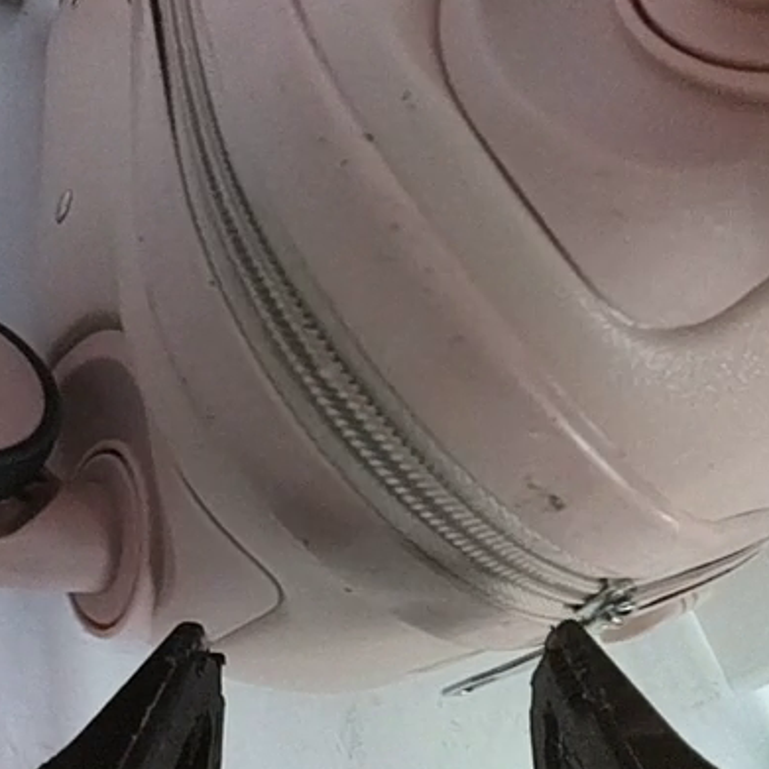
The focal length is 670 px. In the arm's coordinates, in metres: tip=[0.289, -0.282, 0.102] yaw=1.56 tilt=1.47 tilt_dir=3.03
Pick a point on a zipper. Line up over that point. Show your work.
Zipper: at (345, 421)
Going straight down, the gripper lands at: (101, 754)
Gap right in the picture ≈ -0.028 m (as if seen from straight overhead; perspective puts the point's pixel right of the landing spot)
Gap up in the picture ≈ 0.016 m
Picture right, in the arm's axes = (cos(yaw), sin(yaw)) = (cos(1.56), sin(1.56)) = (0.011, 1.000)
Picture up, in the arm's axes = (-sin(yaw), cos(yaw)) = (-1.000, 0.011)
Move = gap right × picture right + gap up × picture up = -0.028 × (0.011, 1.000) + 0.016 × (-1.000, 0.011) = (-0.016, -0.028) m
New position = tip + move = (0.289, -0.282) + (-0.016, -0.028) = (0.273, -0.310) m
Length of the move = √((-0.016)² + (-0.028)²) = 0.032 m
Lined up before the move (within 0.02 m)? 0.032 ≥ 0.02, so no
